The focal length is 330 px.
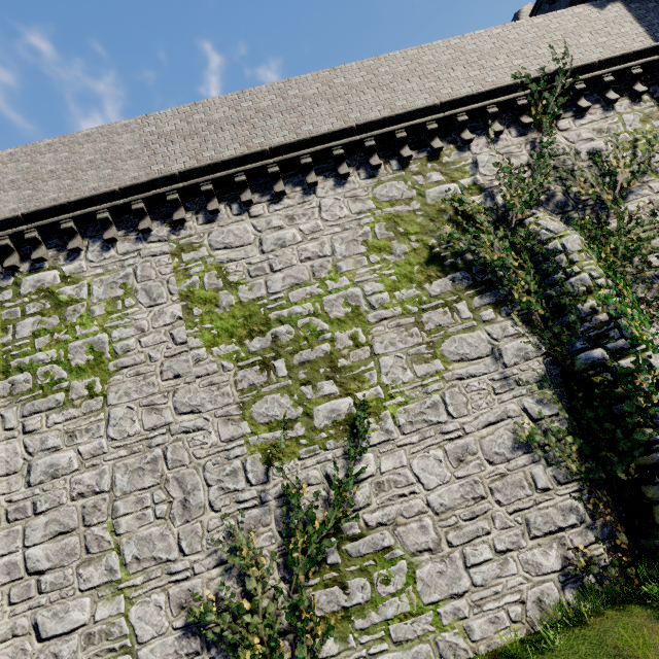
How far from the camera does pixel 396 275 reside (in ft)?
29.6

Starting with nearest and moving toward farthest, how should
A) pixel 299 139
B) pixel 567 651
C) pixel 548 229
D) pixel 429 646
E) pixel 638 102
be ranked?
1. pixel 567 651
2. pixel 429 646
3. pixel 548 229
4. pixel 299 139
5. pixel 638 102

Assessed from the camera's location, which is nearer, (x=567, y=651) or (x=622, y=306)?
(x=567, y=651)

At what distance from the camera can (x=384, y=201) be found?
9.70 meters

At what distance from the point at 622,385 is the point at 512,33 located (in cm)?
1159

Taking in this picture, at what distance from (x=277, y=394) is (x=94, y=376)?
472 centimetres

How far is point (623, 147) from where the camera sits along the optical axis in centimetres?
961

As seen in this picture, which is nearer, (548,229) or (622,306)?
(622,306)

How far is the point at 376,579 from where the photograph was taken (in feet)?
23.1

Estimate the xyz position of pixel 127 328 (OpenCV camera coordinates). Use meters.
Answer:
(-5.35, -0.01, 8.72)

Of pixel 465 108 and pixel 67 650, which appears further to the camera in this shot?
pixel 465 108

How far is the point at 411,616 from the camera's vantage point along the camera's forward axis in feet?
22.4

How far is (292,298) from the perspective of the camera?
29.1 feet

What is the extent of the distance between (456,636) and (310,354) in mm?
6639

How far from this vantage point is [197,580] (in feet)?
23.2

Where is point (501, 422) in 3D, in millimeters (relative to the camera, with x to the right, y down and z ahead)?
(4128, 2230, 7887)

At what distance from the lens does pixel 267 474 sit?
765 centimetres

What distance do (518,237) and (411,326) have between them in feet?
12.9

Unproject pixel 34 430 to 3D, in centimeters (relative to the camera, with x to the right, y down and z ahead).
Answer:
(-718, 247, 802)

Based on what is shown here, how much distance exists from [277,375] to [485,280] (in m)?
6.10

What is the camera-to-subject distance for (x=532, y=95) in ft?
33.8

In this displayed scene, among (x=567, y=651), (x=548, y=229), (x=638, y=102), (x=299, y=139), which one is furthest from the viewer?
(x=638, y=102)

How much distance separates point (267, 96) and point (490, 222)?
25.7 feet
